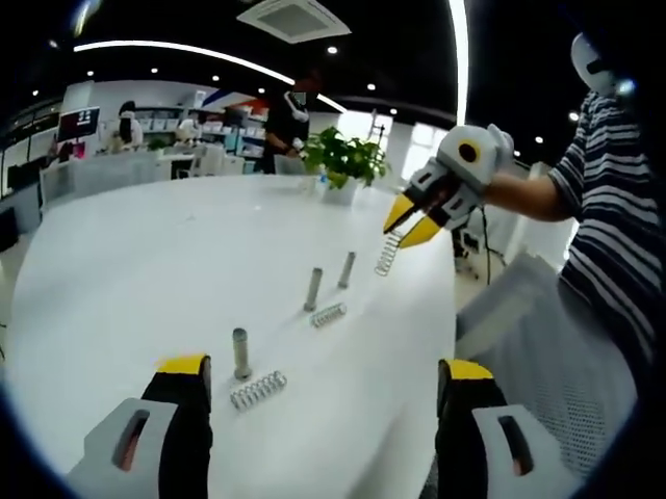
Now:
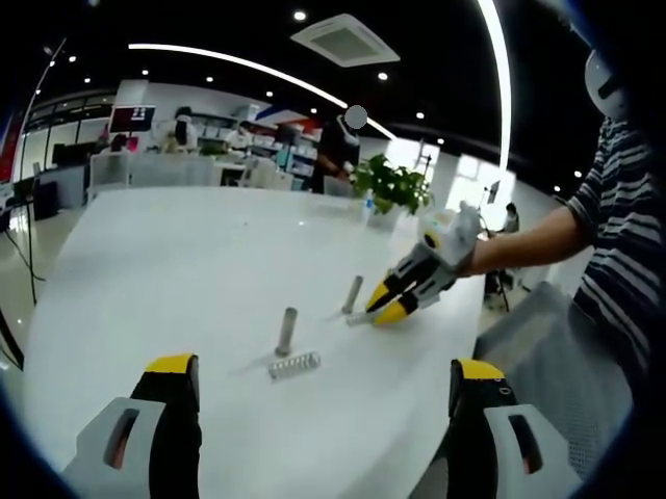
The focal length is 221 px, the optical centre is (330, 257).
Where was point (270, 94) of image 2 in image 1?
[216, 78]
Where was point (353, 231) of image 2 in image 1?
[309, 210]
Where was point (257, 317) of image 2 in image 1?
[210, 334]
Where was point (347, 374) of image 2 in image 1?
[321, 388]
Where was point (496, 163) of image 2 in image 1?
[452, 130]
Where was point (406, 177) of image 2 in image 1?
[360, 148]
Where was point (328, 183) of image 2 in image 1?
[279, 162]
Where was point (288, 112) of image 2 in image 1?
[236, 95]
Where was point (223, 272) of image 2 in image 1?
[169, 283]
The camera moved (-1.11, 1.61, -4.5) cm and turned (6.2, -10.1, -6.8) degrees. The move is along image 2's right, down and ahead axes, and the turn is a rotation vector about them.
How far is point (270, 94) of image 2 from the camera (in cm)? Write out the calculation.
Match in image 1: (216, 78)
Lens distortion: too large to triangulate
Depth ≈ 405.6 cm
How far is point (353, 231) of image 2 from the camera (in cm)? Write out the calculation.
Match in image 1: (309, 210)
Lens distortion: small
With the camera's turn undone = (309, 210) rotated by (-6.2, 10.1, 6.8) degrees = (352, 235)
Shift in y = 235 - 231 = 4 px, too small to triangulate
Depth ≈ 78.3 cm
